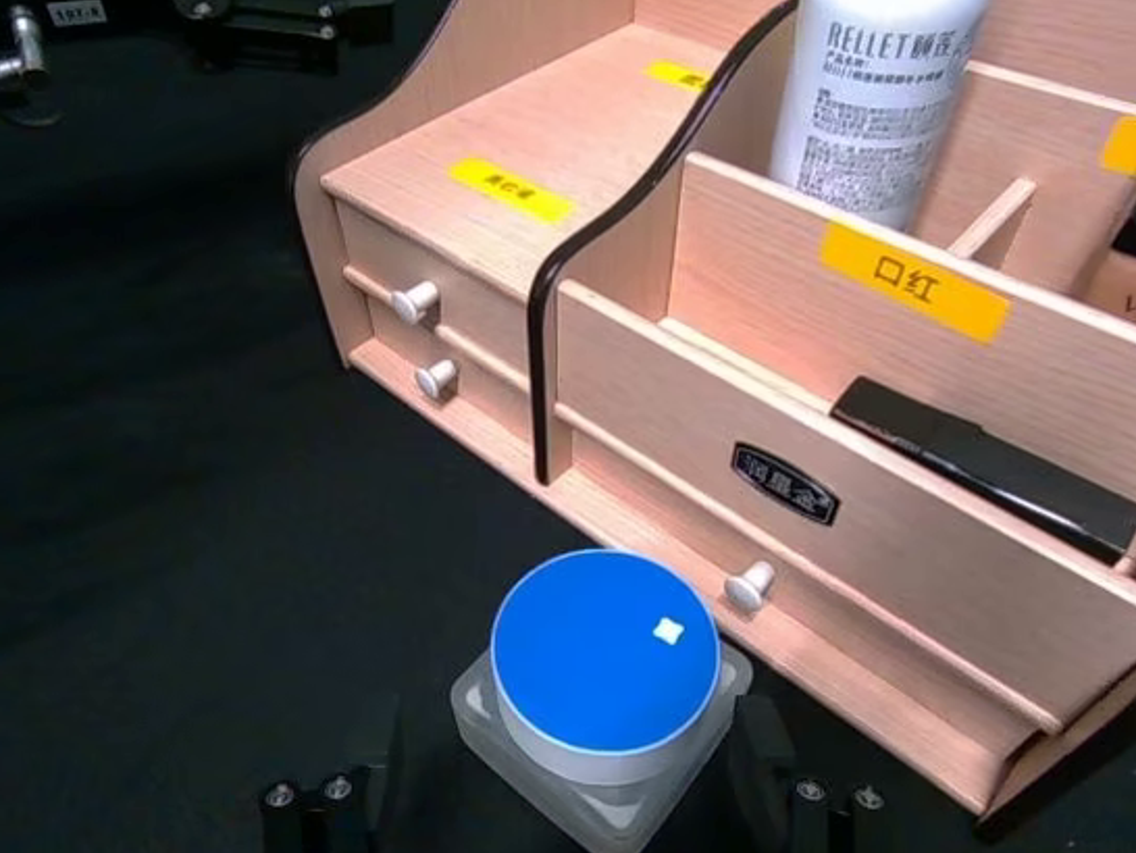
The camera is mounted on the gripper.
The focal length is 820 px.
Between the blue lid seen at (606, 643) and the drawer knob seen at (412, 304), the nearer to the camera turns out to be the blue lid.
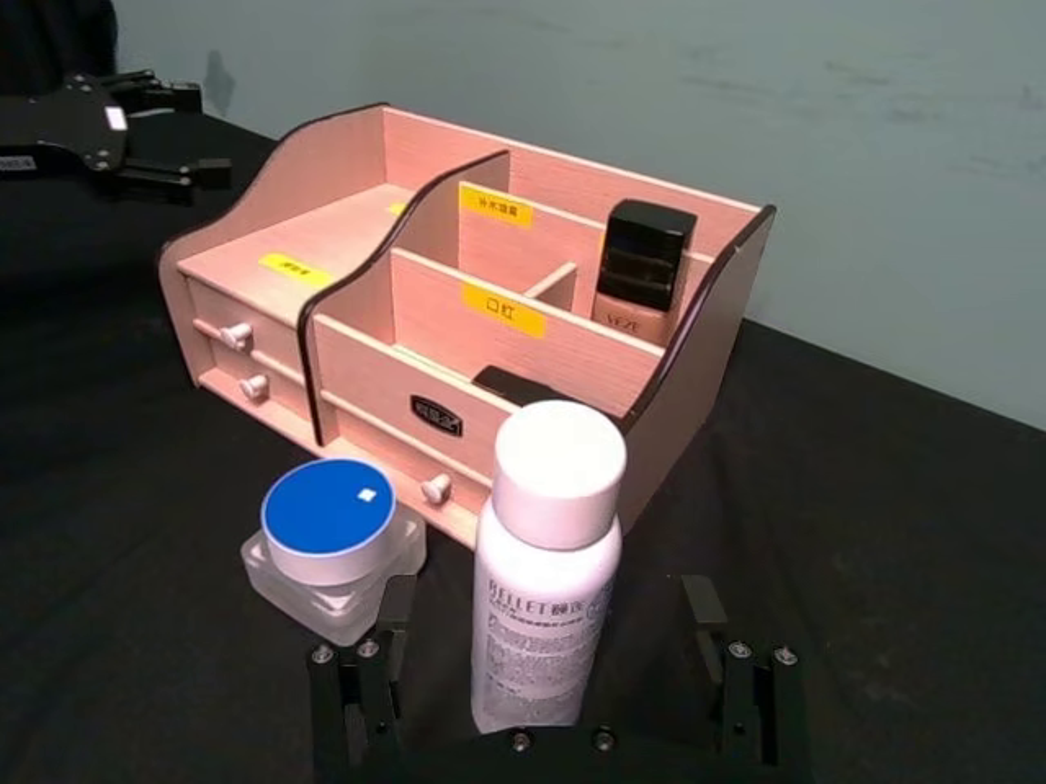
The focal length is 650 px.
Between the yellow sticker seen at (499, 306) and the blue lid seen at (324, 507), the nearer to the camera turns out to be the blue lid.
